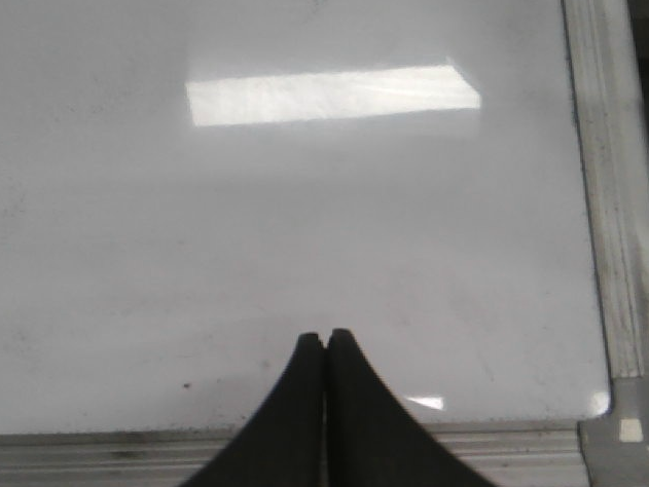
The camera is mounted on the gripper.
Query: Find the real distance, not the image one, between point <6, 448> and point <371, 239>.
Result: In the real scene, point <6, 448> and point <371, 239> are separated by 4.9 inches, point to point.
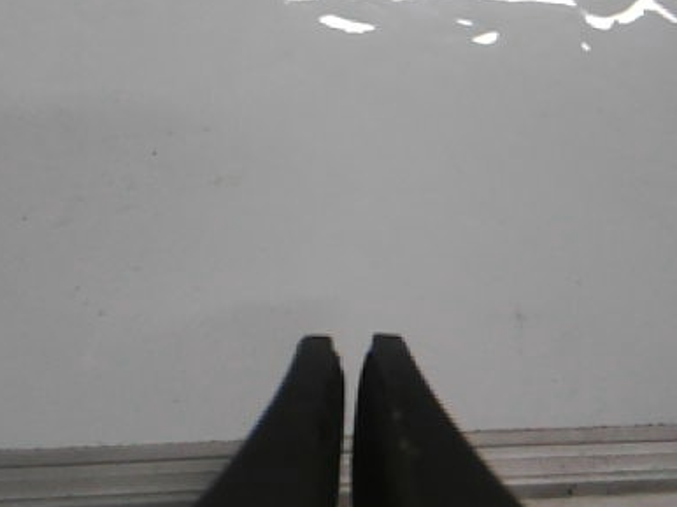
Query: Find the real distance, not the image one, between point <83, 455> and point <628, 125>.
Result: In the real scene, point <83, 455> and point <628, 125> are separated by 4.7 inches, point to point.
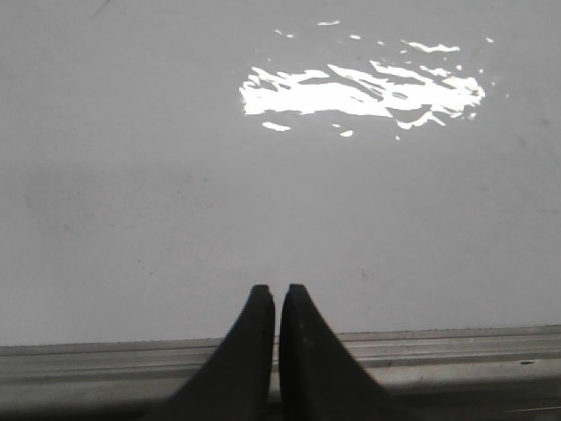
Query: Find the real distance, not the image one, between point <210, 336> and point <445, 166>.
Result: In the real scene, point <210, 336> and point <445, 166> are separated by 4.3 inches, point to point.
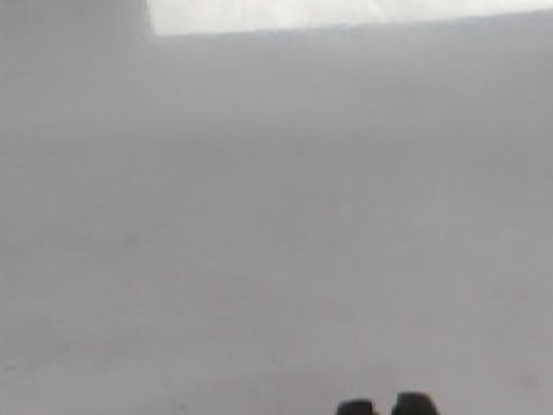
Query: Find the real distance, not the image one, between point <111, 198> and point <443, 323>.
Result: In the real scene, point <111, 198> and point <443, 323> are separated by 2.6 inches, point to point.
